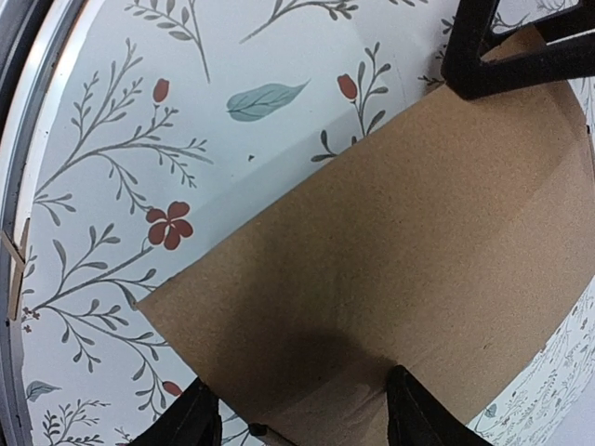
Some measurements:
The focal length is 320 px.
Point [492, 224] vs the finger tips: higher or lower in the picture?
higher
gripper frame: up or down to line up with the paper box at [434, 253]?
up
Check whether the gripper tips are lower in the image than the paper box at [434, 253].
yes
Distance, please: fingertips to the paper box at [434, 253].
5.9 cm
